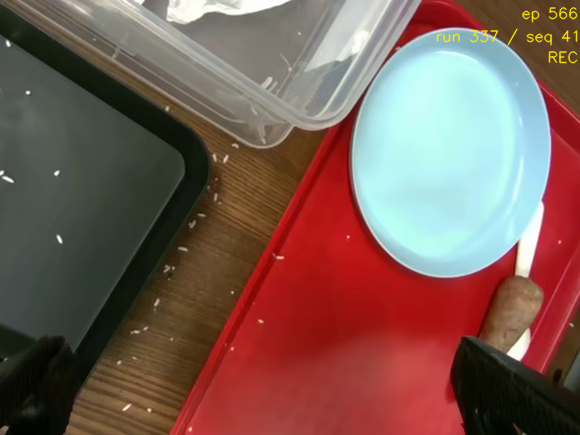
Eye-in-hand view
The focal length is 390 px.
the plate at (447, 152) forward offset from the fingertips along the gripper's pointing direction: 230 millimetres.
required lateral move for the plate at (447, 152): Right.
